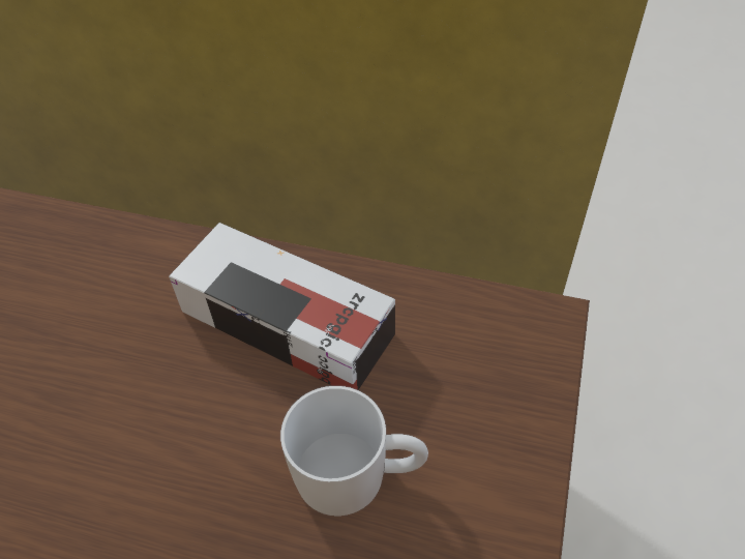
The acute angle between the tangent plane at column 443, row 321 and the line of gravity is 90 deg.
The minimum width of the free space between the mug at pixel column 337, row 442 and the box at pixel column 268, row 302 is 3.0 cm.
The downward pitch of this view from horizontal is 51 deg.
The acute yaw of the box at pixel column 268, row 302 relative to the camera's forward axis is 59 deg.
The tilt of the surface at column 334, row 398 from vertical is 1 deg.
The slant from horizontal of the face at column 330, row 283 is 0 deg.
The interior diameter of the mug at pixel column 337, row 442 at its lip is 6.6 cm.
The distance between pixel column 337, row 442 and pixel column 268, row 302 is 12.1 cm.
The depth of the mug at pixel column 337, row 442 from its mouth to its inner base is 6.2 cm.
